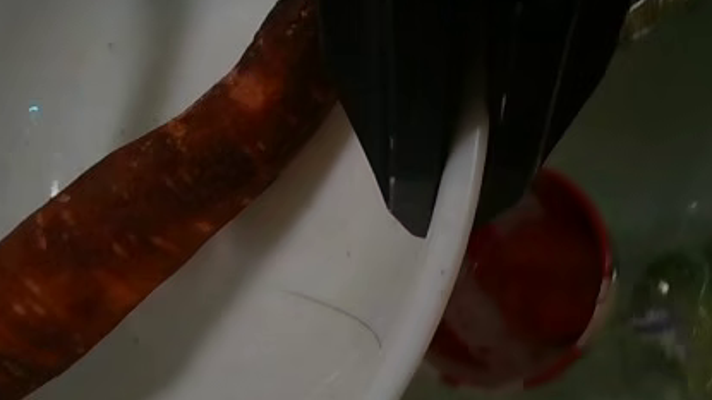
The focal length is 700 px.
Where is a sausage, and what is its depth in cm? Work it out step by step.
Location: (36, 303)
Opposite edges: (86, 171), (173, 271)
Apparent size = sqrt((173 - 86)^2 + (271 - 171)^2) = 133 px
True size: about 2.6 cm
Distance from the camera = focal length * true size / apparent size = 700 * 2.6 / 133 = 13.7 cm
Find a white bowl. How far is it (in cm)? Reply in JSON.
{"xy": [30, 23], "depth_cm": 16.4}
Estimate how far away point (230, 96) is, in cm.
12.1
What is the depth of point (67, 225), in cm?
12.6
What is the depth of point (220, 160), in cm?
12.1
